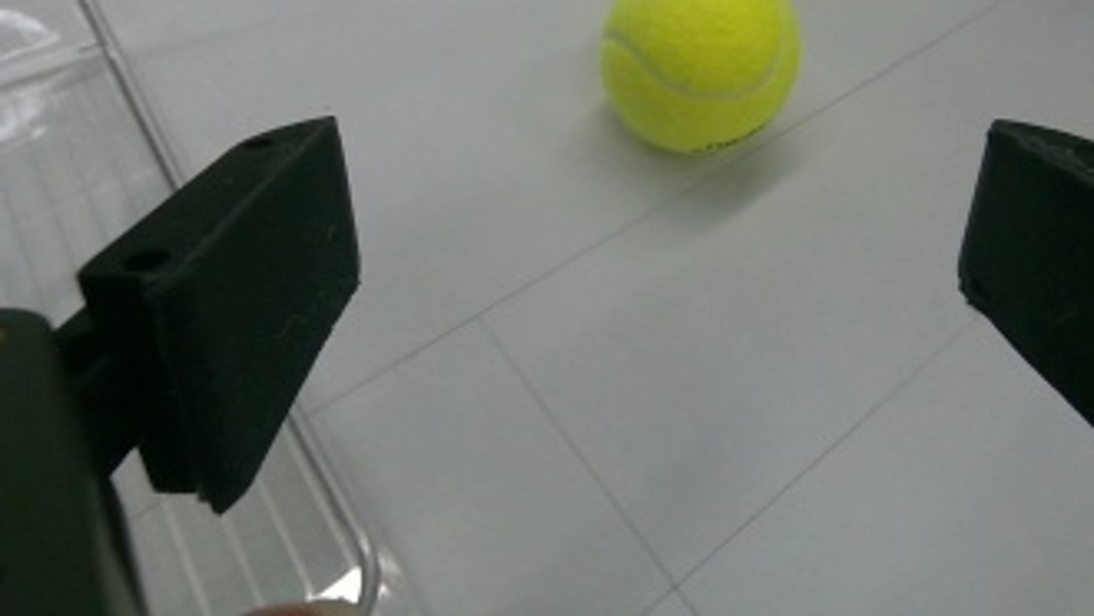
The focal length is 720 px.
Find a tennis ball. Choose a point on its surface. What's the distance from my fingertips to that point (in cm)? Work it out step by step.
Where the fingertips would meet: at (644, 187), depth: about 10.8 cm
Tennis ball: at (697, 61), depth: about 21.3 cm
Ahead = object depth - fingertip depth = 21.3 - 10.8 = 10.5 cm
Right of the fingertips: about 2.0 cm
Down from the fingertips: about -4.2 cm
Straight-line distance = sqrt(ahead^2 + right^2 + down^2) = sqrt(10.5^2 + 2.0^2 + (-4.2)^2) = 11.5 cm
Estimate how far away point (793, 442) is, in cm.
19.8
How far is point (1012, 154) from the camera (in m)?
0.086
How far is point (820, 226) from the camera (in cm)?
24.3
